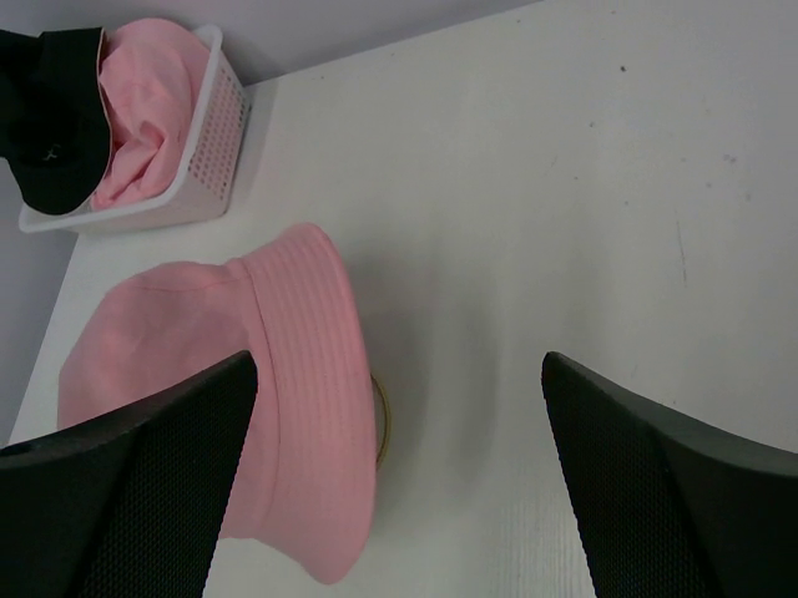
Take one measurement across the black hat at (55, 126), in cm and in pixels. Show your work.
Actual span: about 23.4 cm
Edge pixels: (55, 33), (55, 214)
Span in pixels = 214 - 33 = 181 px
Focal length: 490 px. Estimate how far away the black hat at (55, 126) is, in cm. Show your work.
Depth = focal length * actual span / span in pixels = 490 * 23.4 / 181 = 63.3 cm
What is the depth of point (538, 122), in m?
0.487
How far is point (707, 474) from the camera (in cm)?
6.8
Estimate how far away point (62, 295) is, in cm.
77.7
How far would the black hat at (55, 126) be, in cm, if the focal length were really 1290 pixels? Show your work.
Depth = focal length * actual span / span in pixels = 1290 * 23.4 / 181 = 166.8 cm
